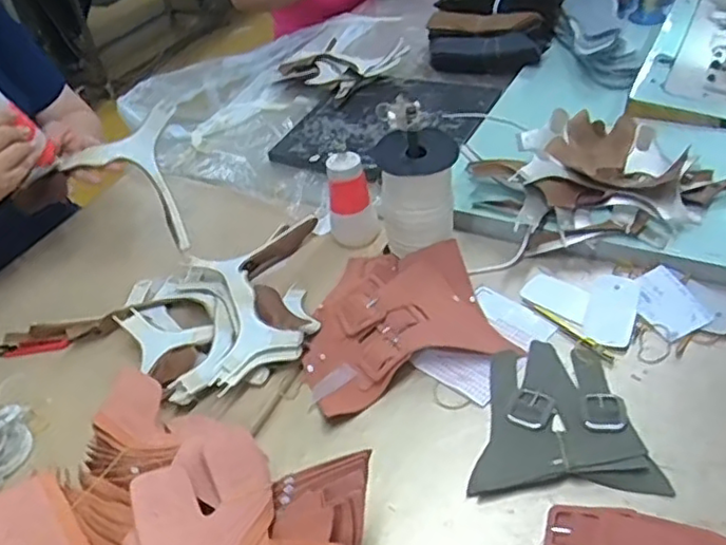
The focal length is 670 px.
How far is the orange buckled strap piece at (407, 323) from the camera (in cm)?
79.8
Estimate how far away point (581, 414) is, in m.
0.678
